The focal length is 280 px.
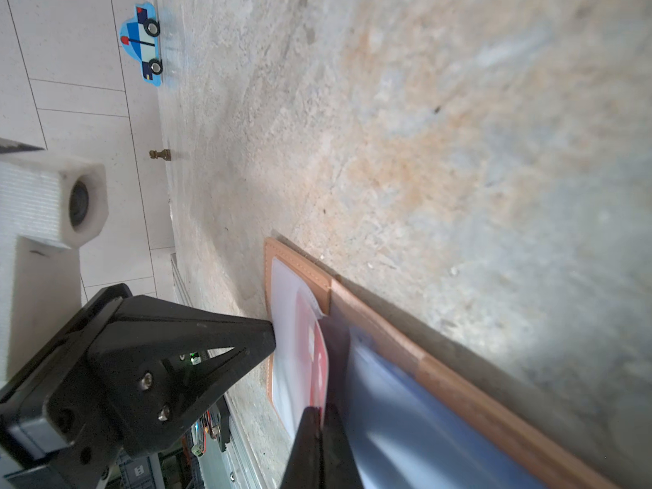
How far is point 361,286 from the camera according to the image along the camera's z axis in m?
0.10

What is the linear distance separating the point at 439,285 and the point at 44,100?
634mm

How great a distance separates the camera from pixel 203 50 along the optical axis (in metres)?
0.21

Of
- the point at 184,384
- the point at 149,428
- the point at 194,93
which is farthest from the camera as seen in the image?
the point at 194,93

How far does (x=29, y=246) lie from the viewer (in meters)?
0.10

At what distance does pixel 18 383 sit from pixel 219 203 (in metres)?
0.16

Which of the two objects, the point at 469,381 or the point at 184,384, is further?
the point at 184,384

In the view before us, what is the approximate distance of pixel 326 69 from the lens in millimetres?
98

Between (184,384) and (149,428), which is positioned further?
(184,384)

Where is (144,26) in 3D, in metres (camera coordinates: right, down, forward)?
(-0.221, -0.246, 0.346)

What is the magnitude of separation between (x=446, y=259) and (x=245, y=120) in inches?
5.48

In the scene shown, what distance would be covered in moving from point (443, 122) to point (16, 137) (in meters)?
0.64

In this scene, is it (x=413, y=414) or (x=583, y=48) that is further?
(x=413, y=414)

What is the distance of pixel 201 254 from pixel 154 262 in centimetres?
33.9

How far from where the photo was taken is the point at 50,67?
429 millimetres

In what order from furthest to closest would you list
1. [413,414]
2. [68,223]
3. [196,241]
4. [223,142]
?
[196,241], [223,142], [68,223], [413,414]

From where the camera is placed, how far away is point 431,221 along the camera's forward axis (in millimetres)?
71

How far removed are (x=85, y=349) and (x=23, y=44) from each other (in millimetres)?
551

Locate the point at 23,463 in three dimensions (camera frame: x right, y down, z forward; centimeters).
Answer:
(-10.6, 7.1, 8.8)

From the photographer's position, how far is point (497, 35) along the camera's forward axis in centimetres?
5.6

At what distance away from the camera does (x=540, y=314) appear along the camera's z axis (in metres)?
0.05

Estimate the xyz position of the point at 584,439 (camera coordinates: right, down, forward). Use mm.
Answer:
(46, 33, 50)

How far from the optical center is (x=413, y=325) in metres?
0.08
